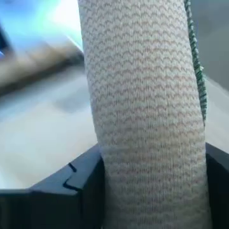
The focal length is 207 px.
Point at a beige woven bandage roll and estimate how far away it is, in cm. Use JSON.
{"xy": [147, 95], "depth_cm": 7.2}
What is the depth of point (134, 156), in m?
0.07
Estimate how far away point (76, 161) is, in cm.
7.5
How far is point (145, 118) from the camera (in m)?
0.07
